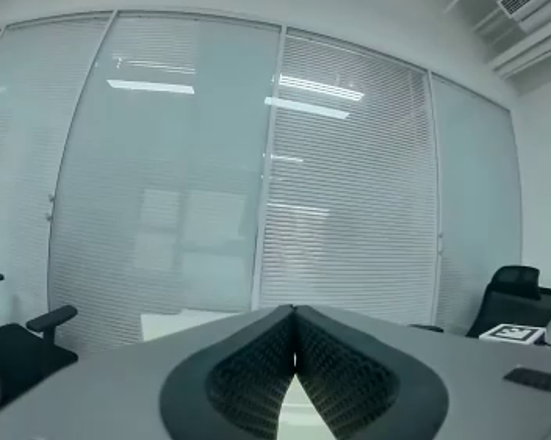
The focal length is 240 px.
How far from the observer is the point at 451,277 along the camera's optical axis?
1234 millimetres

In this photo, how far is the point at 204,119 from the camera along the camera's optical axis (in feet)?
3.49

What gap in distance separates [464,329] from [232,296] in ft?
4.90

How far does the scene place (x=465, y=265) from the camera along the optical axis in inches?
49.33

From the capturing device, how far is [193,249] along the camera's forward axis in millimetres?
1050

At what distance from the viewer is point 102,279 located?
984 mm

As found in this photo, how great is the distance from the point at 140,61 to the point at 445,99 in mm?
1945

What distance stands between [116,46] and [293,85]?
1.05 metres

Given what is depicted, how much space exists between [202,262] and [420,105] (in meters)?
1.56

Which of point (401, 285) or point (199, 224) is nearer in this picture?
point (199, 224)

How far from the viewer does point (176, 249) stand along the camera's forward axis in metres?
1.04

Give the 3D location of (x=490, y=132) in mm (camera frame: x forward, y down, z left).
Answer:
(1339, -642, -1666)

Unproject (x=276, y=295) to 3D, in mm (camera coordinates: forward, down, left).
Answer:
(1095, 353, -2)

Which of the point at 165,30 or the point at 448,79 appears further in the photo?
the point at 448,79

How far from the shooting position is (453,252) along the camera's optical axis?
1.24 m

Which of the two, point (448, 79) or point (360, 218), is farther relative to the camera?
point (448, 79)

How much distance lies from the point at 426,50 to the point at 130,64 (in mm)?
1965

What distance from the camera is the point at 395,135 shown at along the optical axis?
1208mm

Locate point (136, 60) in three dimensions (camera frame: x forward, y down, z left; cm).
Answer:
(101.1, -83.9, 76.6)

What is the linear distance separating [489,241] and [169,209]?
78.25 inches

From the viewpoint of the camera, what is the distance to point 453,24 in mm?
1345
